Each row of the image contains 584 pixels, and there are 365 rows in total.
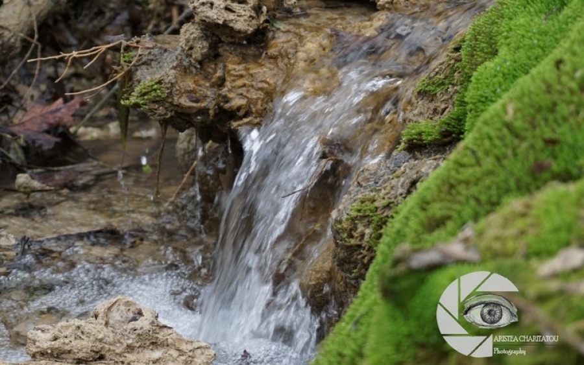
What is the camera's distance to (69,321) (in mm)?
3064

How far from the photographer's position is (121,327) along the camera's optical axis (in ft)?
10.2

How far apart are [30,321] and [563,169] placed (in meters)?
3.67

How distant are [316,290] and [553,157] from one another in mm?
1964

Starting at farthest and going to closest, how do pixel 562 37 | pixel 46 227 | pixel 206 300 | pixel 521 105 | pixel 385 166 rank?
pixel 46 227
pixel 206 300
pixel 385 166
pixel 562 37
pixel 521 105

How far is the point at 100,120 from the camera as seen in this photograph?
862cm

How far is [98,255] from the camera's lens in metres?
5.37

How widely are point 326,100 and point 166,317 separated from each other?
1.68 metres

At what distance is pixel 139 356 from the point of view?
118 inches

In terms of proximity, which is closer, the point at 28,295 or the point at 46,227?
the point at 28,295

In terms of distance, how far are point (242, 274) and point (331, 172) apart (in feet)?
2.77

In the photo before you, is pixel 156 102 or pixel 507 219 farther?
pixel 156 102

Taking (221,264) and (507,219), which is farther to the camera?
(221,264)

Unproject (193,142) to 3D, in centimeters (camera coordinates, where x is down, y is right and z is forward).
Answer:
(-38, -94, 685)

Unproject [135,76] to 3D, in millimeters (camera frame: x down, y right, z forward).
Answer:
(-734, -1077, 4926)

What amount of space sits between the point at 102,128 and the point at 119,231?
9.85ft

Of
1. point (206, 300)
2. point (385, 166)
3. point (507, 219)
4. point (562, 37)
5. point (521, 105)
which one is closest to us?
point (507, 219)

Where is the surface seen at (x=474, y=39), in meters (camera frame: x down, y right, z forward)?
(-0.56, 0.71, 2.79)

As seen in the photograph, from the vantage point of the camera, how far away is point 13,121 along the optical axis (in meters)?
7.48

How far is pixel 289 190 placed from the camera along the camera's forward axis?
4.14 metres

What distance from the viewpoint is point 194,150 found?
673 centimetres

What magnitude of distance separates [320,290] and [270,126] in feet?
5.01

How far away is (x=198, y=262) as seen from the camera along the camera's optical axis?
5.30 metres
